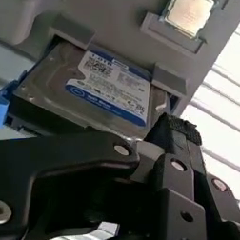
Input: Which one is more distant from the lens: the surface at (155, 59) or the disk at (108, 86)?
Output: The surface at (155, 59) is farther.
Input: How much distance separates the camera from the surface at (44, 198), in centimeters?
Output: The camera is 9.8 centimeters from the surface at (44, 198).
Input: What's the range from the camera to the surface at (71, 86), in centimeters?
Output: 25.8 centimeters or so.
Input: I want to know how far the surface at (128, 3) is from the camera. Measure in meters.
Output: Roughly 0.333 meters.
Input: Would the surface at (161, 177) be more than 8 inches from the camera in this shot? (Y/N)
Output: N
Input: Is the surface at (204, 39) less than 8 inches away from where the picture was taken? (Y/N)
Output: N
